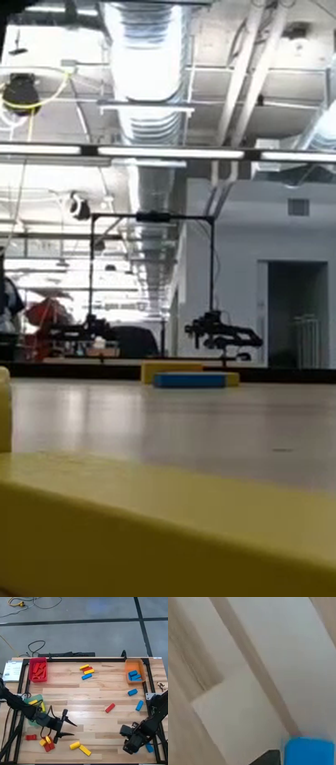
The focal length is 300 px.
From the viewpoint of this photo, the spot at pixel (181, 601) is 16.5 centimetres away.
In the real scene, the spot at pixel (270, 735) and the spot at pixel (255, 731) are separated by 0.8 centimetres, point to point.
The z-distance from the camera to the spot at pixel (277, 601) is 14.4 centimetres.
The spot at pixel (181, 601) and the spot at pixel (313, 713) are 9.0 centimetres apart.
